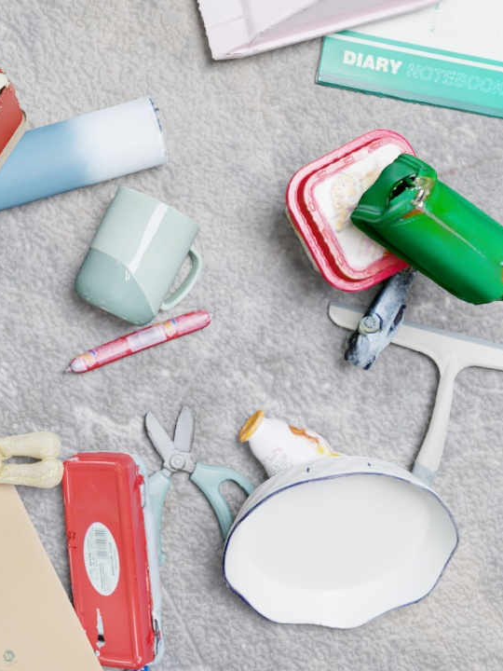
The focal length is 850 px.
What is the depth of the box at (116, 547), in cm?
79.6
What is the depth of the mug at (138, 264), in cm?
78.4
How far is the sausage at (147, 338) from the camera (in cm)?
81.1
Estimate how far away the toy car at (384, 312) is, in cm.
78.8
